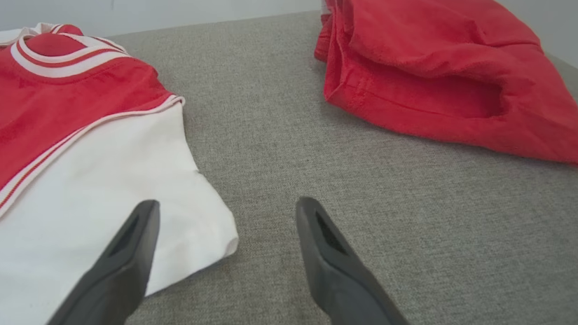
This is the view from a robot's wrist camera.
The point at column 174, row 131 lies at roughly 7.6 inches from the camera.
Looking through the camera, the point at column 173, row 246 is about 5.5 inches away.
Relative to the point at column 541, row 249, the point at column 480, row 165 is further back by 1.3 inches.
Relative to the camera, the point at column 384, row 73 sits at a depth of 7.9 inches.
